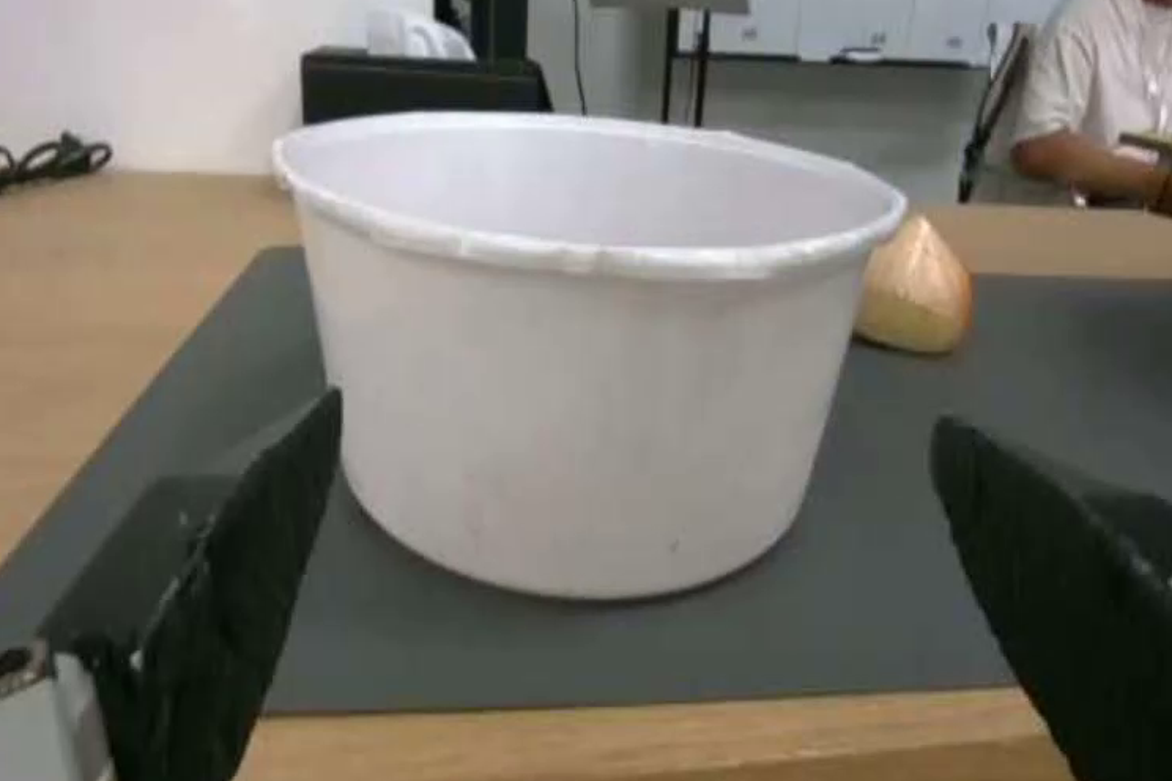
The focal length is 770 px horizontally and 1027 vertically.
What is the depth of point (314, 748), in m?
0.206
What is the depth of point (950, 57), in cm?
296.6
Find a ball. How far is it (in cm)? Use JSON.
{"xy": [914, 301], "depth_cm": 44.7}
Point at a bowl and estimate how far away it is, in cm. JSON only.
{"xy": [575, 344], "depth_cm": 22.1}
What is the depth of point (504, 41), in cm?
92.0
